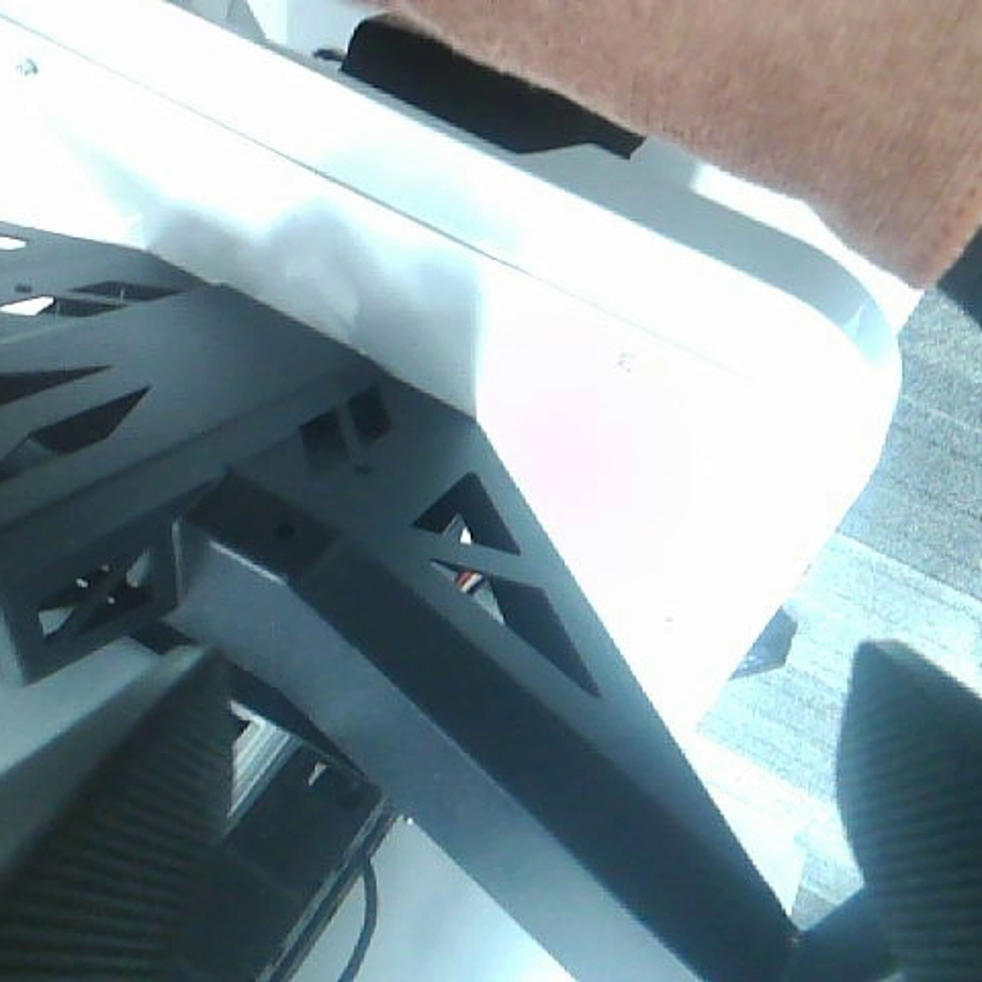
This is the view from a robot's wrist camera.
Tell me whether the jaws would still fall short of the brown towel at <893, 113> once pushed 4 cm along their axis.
no
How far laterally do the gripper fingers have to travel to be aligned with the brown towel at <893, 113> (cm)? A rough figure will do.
4 cm right
